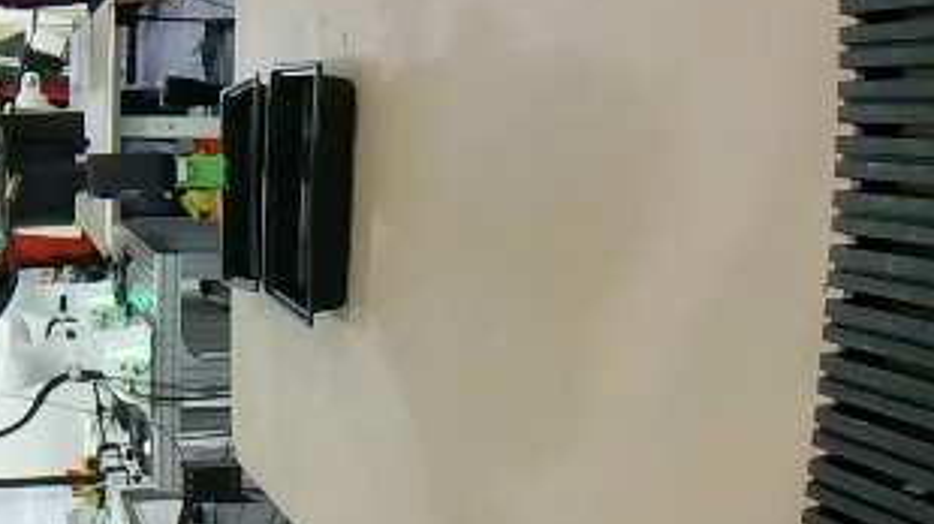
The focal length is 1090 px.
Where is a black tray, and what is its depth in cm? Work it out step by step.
Position in the image: (311, 103)
Edges: (308, 64), (308, 320)
Size in the image = 320 - 64 = 256 px
Real size ≈ 19.3 cm
Distance from the camera = focal length · real size / size in the image = 1090 · 19.3 / 256 = 82.2 cm
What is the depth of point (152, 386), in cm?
265.5
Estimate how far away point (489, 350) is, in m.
0.570
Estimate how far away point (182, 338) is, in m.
2.675
